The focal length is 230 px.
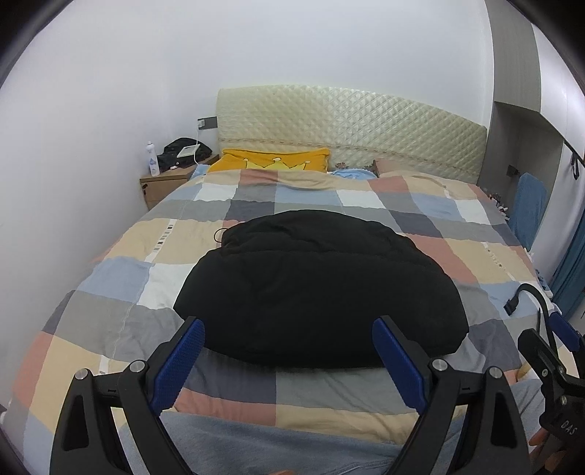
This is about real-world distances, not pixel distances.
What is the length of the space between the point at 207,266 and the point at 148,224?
0.583 m

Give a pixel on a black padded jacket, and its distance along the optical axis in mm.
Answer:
[318, 292], 313 mm

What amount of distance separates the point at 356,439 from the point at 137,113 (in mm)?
1733

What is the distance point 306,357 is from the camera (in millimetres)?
300

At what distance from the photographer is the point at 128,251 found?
60.4 centimetres

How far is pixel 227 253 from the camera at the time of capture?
37.0cm

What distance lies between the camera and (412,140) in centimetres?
104.6

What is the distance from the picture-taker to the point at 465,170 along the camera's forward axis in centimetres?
103.9

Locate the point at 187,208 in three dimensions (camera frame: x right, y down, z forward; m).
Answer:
(-0.407, -0.187, 0.824)

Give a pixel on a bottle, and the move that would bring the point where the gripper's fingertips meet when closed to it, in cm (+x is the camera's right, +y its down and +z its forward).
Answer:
(152, 160), offset (-82.4, -60.2, 96.2)

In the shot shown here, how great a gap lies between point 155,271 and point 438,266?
69.5 cm

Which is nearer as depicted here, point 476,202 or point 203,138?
point 476,202

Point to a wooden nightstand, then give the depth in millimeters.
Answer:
(165, 182), 1157 millimeters

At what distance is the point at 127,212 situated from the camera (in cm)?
111.9

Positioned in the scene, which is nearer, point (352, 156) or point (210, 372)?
point (210, 372)

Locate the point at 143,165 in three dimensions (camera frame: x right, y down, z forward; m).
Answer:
(-0.958, -0.589, 1.175)

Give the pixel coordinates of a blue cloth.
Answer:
(528, 208)

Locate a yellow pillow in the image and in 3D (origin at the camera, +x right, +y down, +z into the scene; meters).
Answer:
(271, 160), at (-0.093, -0.484, 1.089)

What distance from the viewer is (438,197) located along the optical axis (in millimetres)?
890

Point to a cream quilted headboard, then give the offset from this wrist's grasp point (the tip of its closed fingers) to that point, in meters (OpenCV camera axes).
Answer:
(351, 124), offset (0.351, -0.777, 0.957)

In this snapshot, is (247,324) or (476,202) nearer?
(247,324)

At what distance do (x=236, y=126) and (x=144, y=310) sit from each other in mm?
1190

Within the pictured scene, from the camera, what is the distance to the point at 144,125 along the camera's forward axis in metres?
1.067
